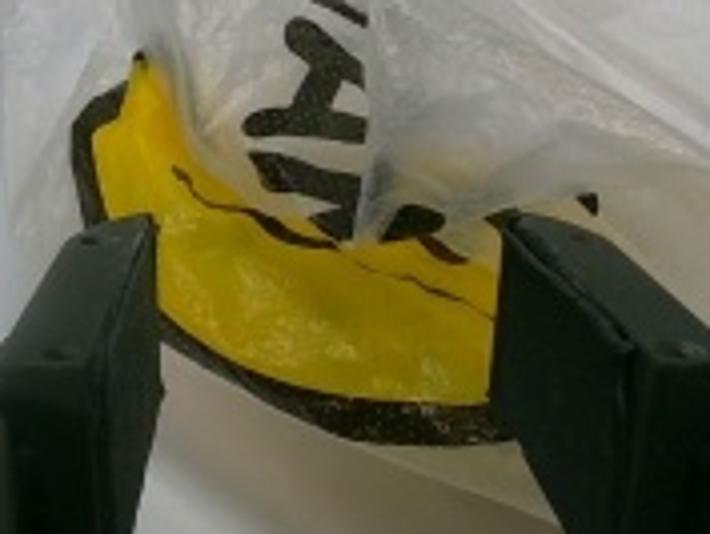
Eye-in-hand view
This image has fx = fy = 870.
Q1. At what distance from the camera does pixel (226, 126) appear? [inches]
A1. 4.9 in

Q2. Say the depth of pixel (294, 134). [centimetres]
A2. 12.1 cm

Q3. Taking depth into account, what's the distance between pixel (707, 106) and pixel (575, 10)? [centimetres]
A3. 2.2 cm

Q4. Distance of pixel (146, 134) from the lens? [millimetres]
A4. 138 mm

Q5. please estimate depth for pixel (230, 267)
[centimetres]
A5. 13.0 cm

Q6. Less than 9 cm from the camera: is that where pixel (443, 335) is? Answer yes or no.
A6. no

